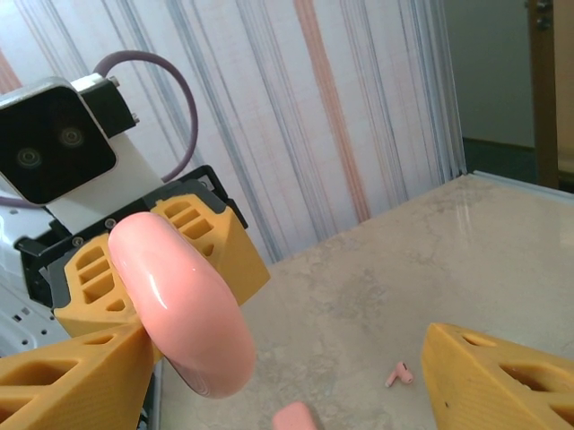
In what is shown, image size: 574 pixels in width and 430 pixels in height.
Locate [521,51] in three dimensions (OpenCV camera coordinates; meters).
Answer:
(1.515, -1.034, 2.242)

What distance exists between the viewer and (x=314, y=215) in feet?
2.610

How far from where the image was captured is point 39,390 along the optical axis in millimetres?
61

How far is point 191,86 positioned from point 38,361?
64.7cm

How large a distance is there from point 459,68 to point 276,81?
2636mm

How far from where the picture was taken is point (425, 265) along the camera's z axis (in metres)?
0.563

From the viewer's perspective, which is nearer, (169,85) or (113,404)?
(113,404)

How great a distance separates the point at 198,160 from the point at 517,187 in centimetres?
61.9

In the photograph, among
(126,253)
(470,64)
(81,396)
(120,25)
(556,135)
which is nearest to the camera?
(81,396)

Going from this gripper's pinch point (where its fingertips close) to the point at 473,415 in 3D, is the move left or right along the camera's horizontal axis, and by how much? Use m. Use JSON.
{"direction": "right", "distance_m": 0.037}

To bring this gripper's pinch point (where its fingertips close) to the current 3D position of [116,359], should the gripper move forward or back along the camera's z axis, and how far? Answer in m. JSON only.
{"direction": "back", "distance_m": 0.017}

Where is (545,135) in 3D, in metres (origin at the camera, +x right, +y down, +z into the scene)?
(1.015, -0.300, 1.362)

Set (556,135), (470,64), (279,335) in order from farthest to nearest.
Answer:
(470,64)
(556,135)
(279,335)

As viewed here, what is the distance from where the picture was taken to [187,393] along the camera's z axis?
0.488m

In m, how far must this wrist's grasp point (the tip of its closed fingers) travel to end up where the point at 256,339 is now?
0.478

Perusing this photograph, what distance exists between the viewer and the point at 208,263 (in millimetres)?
91

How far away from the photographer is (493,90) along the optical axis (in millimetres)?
2562

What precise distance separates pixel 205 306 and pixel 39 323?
15.58 inches

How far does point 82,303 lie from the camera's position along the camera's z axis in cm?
11.5

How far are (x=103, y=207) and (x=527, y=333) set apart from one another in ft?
1.477

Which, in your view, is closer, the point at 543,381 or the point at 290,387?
the point at 543,381

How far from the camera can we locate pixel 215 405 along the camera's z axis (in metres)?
0.455

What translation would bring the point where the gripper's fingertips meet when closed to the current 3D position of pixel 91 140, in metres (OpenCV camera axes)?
(-0.084, -0.065, 0.056)

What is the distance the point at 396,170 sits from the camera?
32.24 inches

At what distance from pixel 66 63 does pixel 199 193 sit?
23.44 inches

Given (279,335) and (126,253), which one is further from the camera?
(279,335)

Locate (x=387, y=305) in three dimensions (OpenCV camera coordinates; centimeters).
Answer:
(14.9, 13.5, 51.4)
